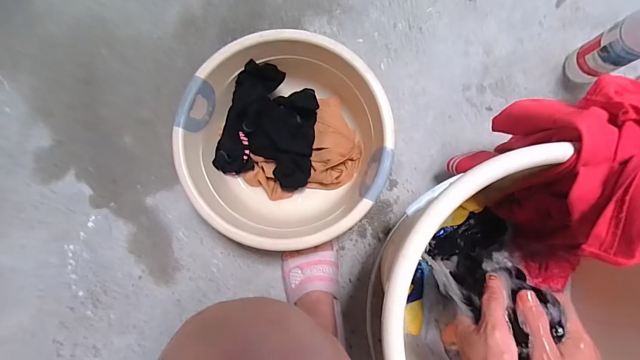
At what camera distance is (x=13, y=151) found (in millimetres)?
611

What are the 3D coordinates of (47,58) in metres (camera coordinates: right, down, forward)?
(-0.507, -0.225, 0.628)

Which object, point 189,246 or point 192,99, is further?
point 189,246

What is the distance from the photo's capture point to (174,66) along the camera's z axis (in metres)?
0.597

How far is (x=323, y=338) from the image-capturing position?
17.2cm

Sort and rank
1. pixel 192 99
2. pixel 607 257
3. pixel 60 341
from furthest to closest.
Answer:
pixel 60 341 > pixel 192 99 > pixel 607 257

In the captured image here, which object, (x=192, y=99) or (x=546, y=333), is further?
(x=192, y=99)

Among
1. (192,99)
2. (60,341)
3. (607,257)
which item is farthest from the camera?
(60,341)

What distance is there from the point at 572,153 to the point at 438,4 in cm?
42.9

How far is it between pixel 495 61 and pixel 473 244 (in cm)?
34.3

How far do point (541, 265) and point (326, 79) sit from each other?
1.424 ft

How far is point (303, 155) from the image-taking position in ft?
1.751

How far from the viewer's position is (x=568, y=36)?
600 millimetres

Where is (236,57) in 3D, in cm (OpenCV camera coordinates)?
(-12.6, -18.6, 51.2)

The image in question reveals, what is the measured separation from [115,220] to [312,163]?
36.5 centimetres

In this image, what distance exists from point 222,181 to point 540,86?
0.576 m

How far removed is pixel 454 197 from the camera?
0.303 m

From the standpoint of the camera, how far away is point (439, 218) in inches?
11.96

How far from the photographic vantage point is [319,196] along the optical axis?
0.596 m

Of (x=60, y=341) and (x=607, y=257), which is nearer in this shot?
(x=607, y=257)

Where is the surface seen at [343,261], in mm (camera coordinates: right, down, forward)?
(42, 141, 589)

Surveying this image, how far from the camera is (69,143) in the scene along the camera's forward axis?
0.604 meters

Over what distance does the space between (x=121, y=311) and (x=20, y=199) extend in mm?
274
